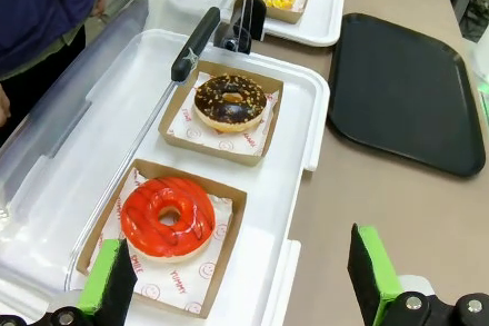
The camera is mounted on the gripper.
Query: Camera's view: is leftward or rightward the way to push the lid seen at (27, 217) so it ends up touching the donut seen at (160, 197)?
(A) leftward (B) rightward
Result: B
Query: If the lid seen at (27, 217) is tapped gently on its right side as the camera sees it, so it shifts a bit, are the donut seen at (160, 197) and the lid seen at (27, 217) further apart or closer together afterwards?
(A) closer together (B) further apart
Result: B
Query: After a quarter turn to the right, which edge would the black tray seen at (402, 102) be closer to, the top or bottom?
(A) bottom (B) top
Result: A
